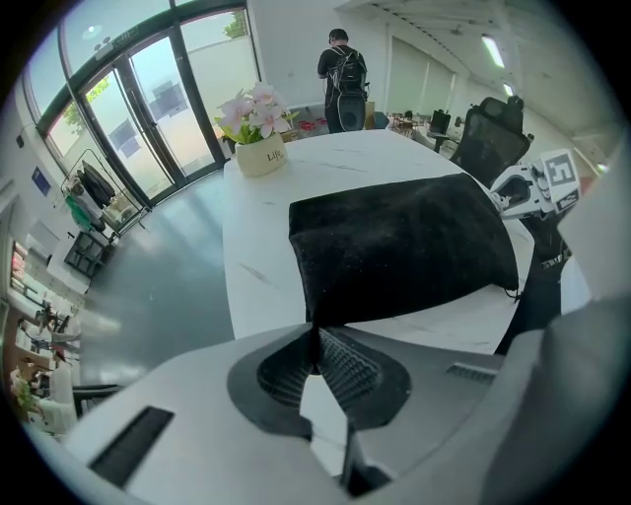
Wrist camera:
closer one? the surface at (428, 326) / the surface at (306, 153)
The surface at (428, 326)
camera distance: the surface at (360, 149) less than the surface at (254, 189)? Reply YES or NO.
NO
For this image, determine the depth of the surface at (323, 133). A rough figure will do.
1704 mm
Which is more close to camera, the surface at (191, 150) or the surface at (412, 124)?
The surface at (191, 150)
